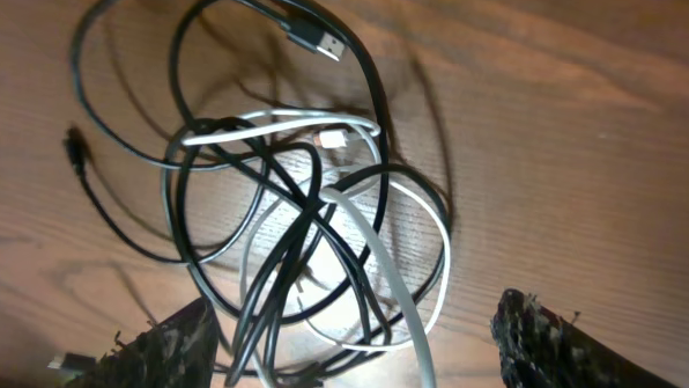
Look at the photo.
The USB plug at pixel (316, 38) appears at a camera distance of 0.203 m.
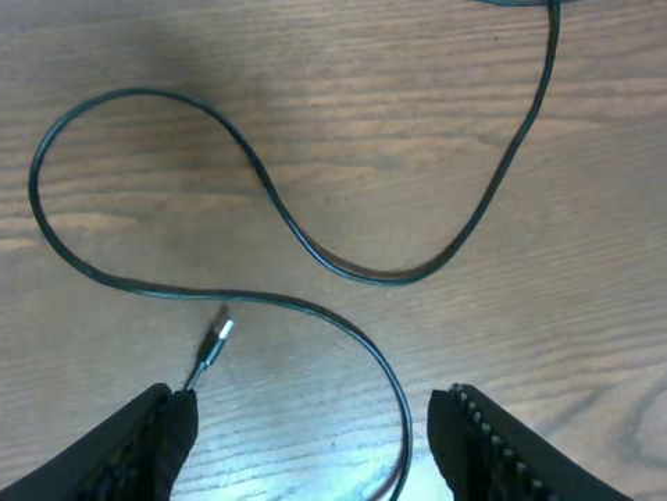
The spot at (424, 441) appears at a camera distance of 0.293 m.
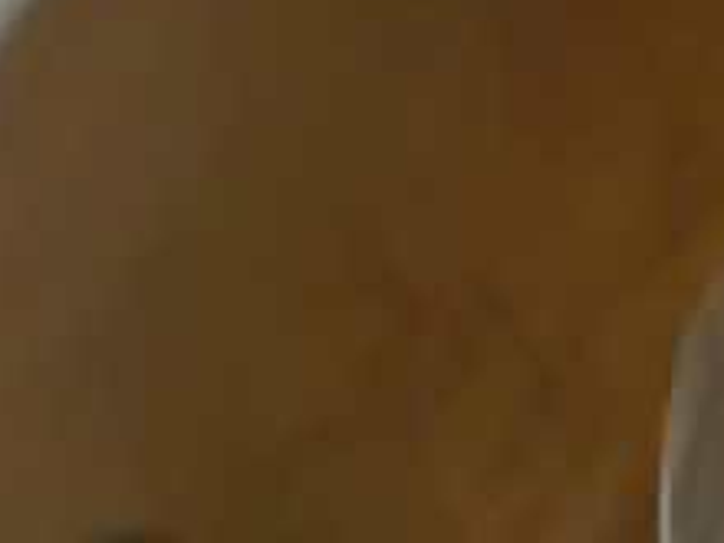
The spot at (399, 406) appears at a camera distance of 0.412 m.
